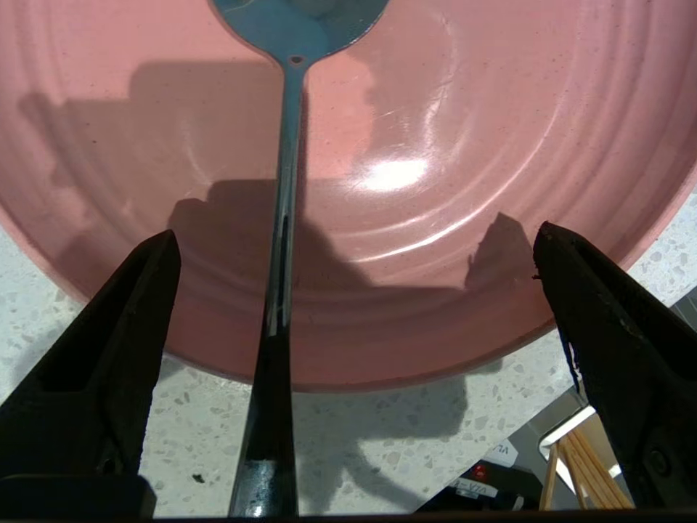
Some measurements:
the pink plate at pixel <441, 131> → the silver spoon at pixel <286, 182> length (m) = 0.046
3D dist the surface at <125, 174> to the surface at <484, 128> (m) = 0.102
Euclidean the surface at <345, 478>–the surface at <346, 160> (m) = 0.101
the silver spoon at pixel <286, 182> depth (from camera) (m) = 0.132
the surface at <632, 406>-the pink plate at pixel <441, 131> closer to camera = surface at <632, 406>
